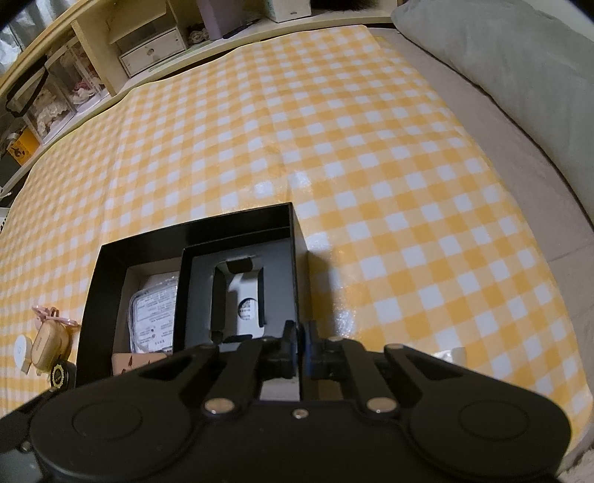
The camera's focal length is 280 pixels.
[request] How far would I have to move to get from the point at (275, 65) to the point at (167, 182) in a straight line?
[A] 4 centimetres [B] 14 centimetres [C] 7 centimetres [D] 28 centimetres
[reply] [D]
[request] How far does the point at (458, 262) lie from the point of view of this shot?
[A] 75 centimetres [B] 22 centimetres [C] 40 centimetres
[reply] [B]
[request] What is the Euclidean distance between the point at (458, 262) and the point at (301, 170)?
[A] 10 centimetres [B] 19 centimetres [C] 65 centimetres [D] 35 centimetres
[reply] [B]
